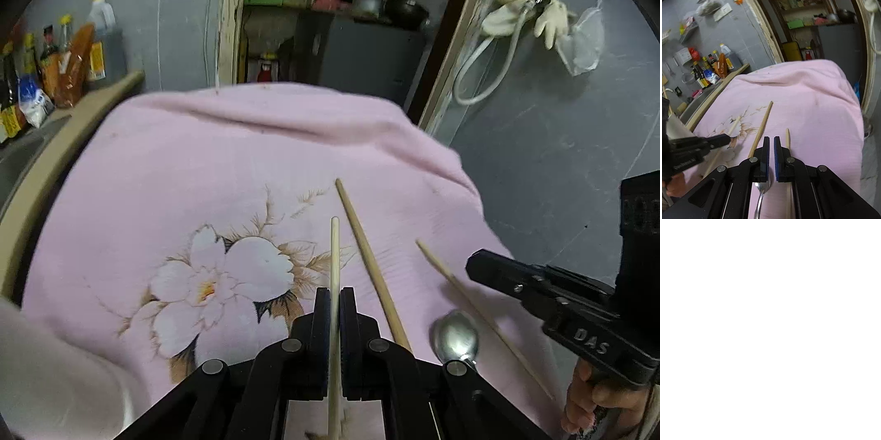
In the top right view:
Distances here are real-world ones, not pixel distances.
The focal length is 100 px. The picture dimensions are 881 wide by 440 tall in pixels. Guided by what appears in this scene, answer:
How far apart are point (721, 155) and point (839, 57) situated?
1.162 meters

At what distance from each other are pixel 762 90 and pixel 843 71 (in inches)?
40.98

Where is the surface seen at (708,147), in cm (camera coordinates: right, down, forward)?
(-9.7, 5.8, 13.2)

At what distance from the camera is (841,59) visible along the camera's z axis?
0.777 m

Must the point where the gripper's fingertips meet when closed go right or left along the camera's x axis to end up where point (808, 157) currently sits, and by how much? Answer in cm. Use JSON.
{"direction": "right", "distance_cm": 5.1}

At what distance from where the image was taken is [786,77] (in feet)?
0.865

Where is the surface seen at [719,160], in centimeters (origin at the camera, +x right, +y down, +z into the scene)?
(-11.1, 10.7, 17.9)

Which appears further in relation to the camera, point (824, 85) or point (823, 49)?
point (823, 49)

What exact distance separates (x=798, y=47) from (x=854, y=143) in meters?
1.724

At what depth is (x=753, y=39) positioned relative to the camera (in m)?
0.596

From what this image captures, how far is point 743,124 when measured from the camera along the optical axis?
232 mm

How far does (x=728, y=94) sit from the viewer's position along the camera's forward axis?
394 mm

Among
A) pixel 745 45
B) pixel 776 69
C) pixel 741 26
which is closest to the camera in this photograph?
pixel 776 69

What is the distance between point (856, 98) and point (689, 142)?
343 millimetres

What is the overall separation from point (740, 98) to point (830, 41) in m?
0.956

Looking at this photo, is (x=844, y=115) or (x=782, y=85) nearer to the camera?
(x=844, y=115)

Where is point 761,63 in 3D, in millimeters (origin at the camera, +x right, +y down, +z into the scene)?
(-75, -345, 732)

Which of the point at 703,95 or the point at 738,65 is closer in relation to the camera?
the point at 738,65

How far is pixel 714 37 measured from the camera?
60.7 cm

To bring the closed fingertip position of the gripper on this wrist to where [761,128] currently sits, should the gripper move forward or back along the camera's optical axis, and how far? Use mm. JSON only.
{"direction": "forward", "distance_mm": 75}

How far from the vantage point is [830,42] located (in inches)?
27.59

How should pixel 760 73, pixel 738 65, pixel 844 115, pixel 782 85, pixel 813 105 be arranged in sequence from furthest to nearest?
pixel 738 65, pixel 760 73, pixel 782 85, pixel 813 105, pixel 844 115

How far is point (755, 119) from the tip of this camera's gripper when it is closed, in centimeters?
11.1

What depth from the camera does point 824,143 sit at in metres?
0.128

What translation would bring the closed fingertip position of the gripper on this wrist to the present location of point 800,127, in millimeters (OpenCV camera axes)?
(50, -10, 42)

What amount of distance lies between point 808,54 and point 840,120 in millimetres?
1573

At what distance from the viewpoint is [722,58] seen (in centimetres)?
63.6
